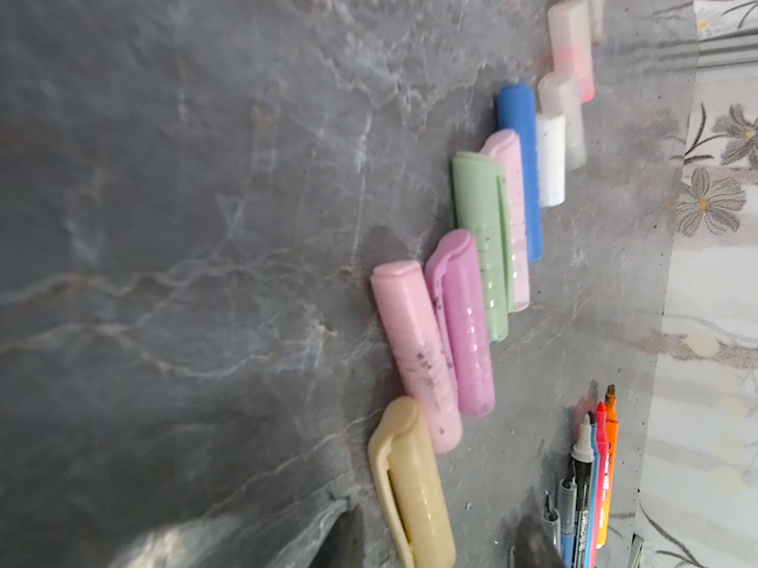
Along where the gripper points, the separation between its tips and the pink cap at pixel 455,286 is five centimetres.
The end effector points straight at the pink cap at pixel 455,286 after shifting one centimetre to the right and three centimetres up.
